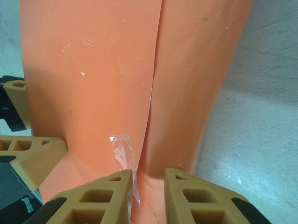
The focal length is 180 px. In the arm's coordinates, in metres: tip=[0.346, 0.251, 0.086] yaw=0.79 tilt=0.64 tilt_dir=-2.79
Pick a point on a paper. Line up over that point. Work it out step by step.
Paper: pixel (93, 70)
Where the gripper would land: (154, 172)
Gap right in the picture ≈ -0.042 m
Gap up in the picture ≈ 0.054 m
Picture right, in the arm's axes = (cos(yaw), sin(yaw)) = (cos(0.79), sin(0.79)) = (0.704, 0.710)
Picture up, in the arm's axes = (-sin(yaw), cos(yaw)) = (-0.710, 0.704)
Move = gap right · picture right + gap up · picture up = -0.042 · (0.704, 0.710) + 0.054 · (-0.710, 0.704) = (-0.068, 0.008) m
Target = tip + move = (0.346, 0.251) + (-0.068, 0.008) = (0.278, 0.259) m
Distance to move = √((-0.068)² + 0.008²) = 0.068 m
Lined up before moving (within 0.02 m)? 0.068 ≥ 0.02, so no
